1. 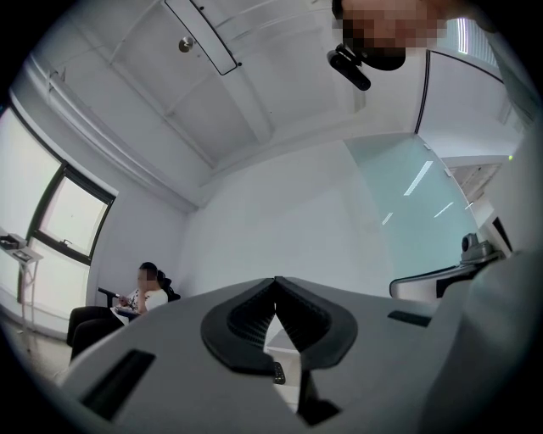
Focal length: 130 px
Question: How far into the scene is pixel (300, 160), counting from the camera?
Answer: 135.2 centimetres

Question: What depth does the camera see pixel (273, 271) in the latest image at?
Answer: 93.4 centimetres

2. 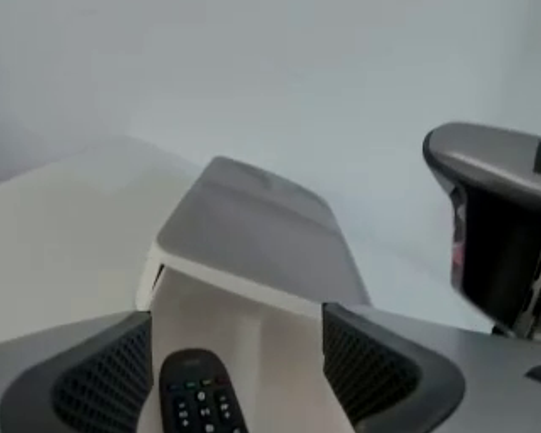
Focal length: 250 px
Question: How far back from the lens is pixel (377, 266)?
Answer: 57.5 centimetres

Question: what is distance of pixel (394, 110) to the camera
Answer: 46.5 centimetres

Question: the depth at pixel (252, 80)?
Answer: 45.3 centimetres

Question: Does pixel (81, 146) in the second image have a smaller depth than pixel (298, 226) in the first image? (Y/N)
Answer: Y

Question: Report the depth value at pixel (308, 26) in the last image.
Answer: 40.3 centimetres

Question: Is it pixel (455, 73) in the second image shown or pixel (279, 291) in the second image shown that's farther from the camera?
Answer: pixel (455, 73) in the second image shown

